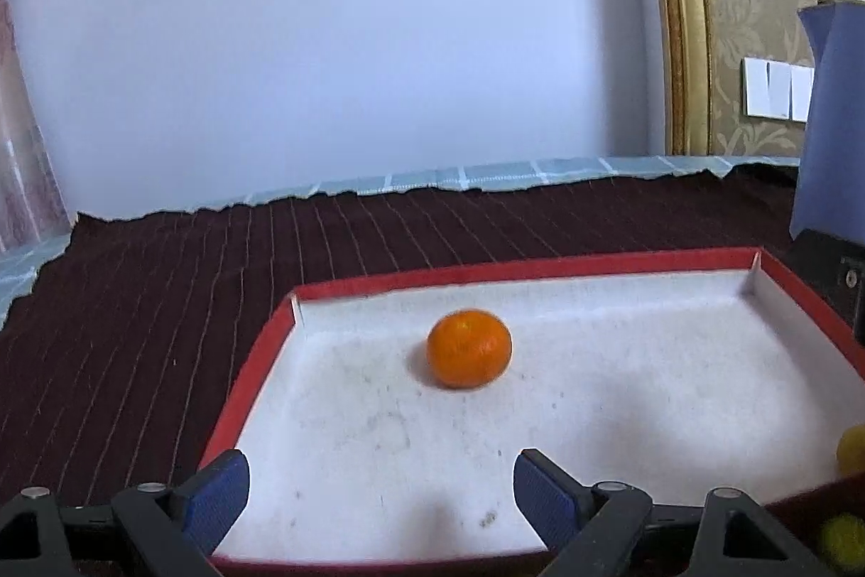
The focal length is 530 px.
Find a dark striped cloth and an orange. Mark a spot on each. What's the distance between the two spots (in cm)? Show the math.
Dark striped cloth: at (101, 385), depth ≈ 32.5 cm
Orange: at (468, 343), depth ≈ 26.0 cm
Difference across the image ≈ 23.5 cm
Depth difference = 32.5 − 26.0 = 6.5 cm
Straight-line distance = √(difference across the image² + depth difference²) = √(23.5² + 6.5²) = 24.4 cm
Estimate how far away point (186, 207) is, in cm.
99.0
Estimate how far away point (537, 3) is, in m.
0.695
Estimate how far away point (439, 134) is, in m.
0.847
